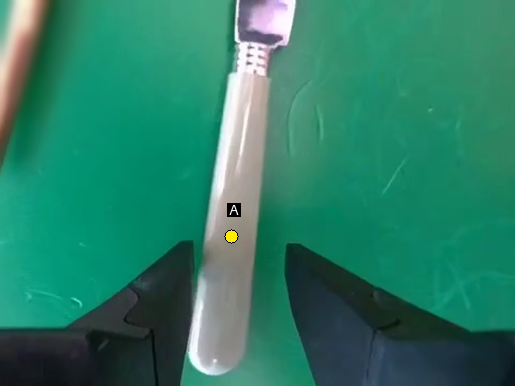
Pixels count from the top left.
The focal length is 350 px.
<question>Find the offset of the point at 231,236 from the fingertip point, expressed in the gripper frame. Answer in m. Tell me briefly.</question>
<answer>0.003m to the left, 0.007m up and 0.000m forward from the fingertips.</answer>
